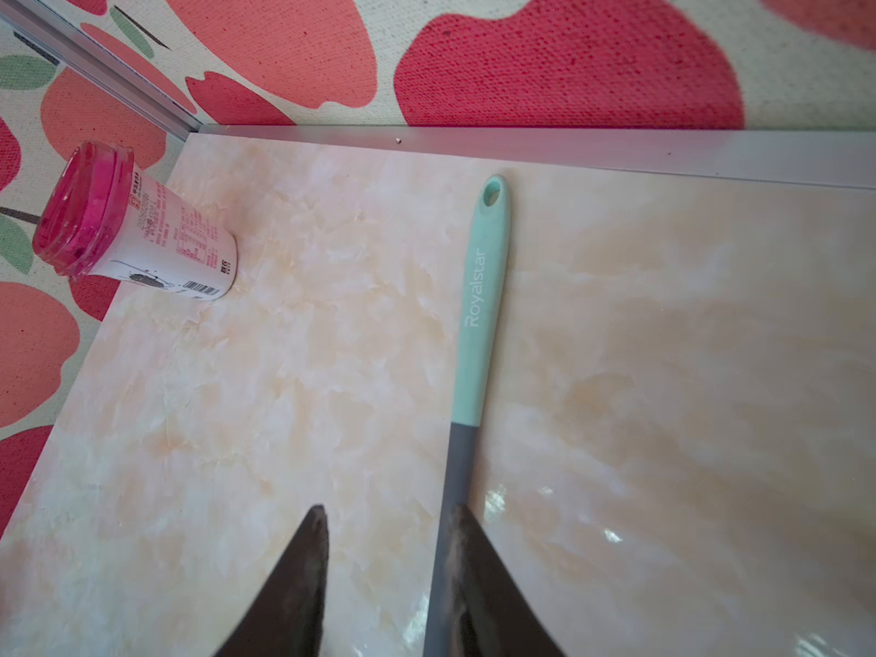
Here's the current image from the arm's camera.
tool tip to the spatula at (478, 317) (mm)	94
